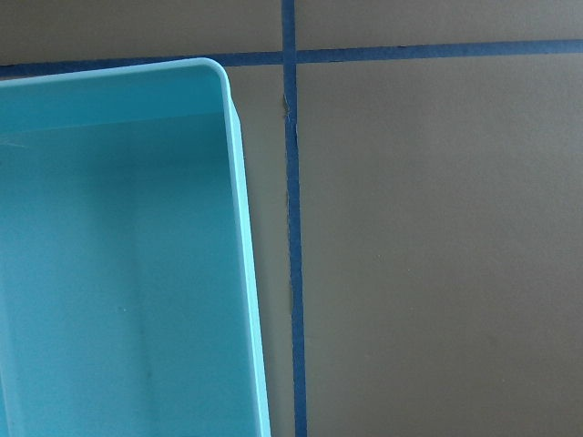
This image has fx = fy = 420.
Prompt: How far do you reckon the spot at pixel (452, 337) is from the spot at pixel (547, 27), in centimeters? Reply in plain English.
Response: 25.8 cm or so.

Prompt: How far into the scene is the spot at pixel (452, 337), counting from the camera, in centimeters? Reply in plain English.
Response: Looks like 34.7 cm.

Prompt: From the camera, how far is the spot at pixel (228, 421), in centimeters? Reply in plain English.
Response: Looks like 35.5 cm.

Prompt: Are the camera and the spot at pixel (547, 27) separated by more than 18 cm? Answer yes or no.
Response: Yes.

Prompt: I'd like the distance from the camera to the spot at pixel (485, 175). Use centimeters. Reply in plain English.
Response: It's about 33.8 cm away.

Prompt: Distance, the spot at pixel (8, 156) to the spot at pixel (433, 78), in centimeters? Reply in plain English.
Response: Straight line: 35.0 cm.

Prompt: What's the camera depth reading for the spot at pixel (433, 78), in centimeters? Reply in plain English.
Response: I'd say 33.4 cm.

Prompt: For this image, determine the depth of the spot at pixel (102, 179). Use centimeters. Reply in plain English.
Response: It's roughly 34.4 cm from the lens.

